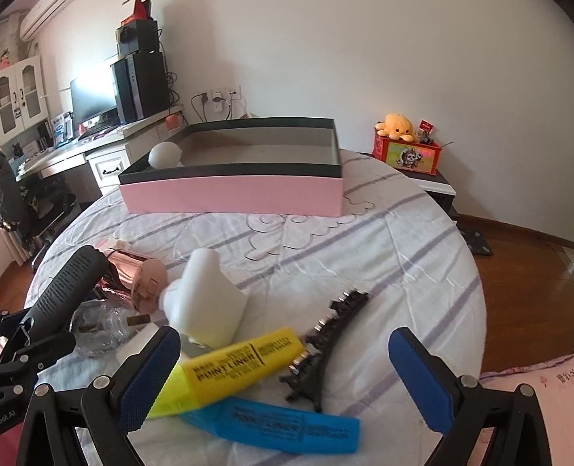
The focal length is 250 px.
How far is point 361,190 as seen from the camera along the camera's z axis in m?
0.310

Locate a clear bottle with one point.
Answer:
[101, 330]

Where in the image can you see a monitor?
(93,98)

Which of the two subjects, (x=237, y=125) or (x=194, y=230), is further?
(x=237, y=125)

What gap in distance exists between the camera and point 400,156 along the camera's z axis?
110.3 centimetres

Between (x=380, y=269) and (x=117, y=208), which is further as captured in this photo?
(x=117, y=208)

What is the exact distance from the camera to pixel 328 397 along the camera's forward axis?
0.118m

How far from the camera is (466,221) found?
1.434 metres

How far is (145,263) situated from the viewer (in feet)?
0.535

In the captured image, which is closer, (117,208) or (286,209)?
(286,209)

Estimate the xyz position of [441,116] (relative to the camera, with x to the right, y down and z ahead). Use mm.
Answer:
(863, -685, 1104)

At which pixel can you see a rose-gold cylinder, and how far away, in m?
(134, 277), 0.154 m

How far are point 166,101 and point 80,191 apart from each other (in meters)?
1.441

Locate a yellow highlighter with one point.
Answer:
(239, 363)

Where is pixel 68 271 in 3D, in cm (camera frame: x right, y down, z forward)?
(-16.8, 2.4, 13.5)

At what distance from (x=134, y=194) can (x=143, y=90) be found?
1.069m

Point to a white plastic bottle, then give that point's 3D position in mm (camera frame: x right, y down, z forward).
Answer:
(206, 305), at (-46, 41, 133)

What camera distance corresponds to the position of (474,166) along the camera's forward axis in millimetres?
1218

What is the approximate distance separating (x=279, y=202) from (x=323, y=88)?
3.840 feet

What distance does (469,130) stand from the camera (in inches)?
43.20

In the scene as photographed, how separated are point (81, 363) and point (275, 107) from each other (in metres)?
1.379

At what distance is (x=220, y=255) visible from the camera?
0.731 feet

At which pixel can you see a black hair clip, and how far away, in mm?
[327,334], 144 mm
